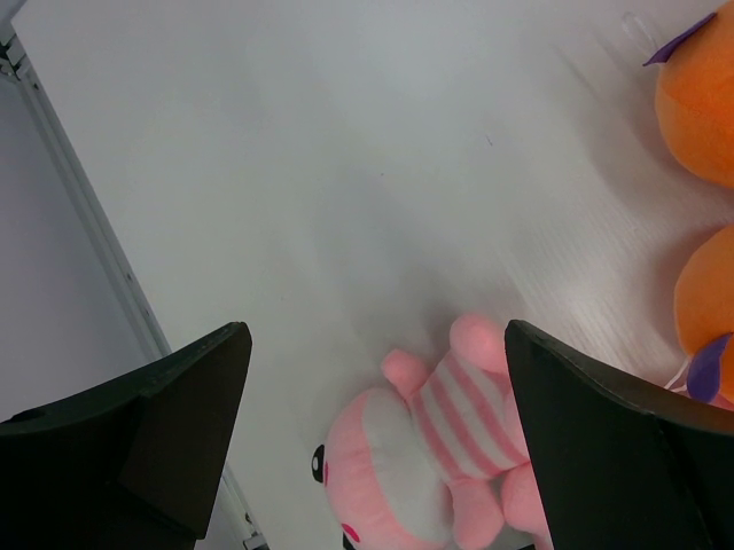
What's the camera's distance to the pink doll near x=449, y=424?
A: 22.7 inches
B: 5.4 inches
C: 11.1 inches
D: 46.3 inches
C: 11.1 inches

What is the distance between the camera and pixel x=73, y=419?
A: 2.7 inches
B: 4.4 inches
A: 2.7 inches

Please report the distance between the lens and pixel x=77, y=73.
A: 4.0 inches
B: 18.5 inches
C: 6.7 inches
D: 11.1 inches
B: 18.5 inches

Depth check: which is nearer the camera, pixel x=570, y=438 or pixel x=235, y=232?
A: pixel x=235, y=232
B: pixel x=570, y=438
B: pixel x=570, y=438

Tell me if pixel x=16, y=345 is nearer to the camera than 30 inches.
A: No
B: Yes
B: Yes

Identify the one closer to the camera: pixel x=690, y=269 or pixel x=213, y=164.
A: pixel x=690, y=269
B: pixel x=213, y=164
A: pixel x=690, y=269

